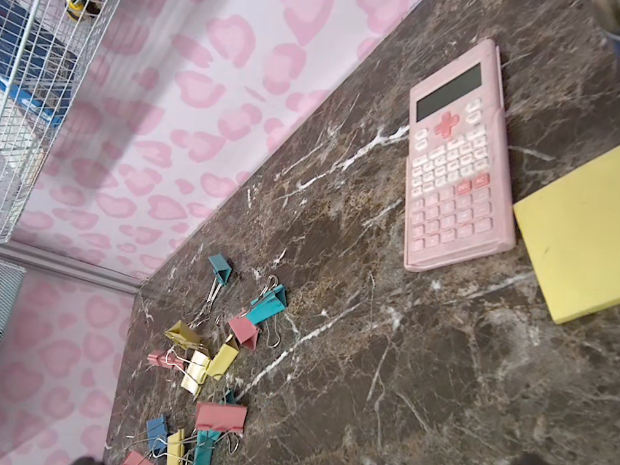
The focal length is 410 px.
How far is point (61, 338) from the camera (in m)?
0.85
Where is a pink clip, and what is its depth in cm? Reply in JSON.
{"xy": [216, 417], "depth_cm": 43.1}
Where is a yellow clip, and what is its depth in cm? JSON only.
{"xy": [176, 437], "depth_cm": 52.8}
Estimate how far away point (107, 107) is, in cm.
58.8
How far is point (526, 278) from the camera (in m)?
0.26
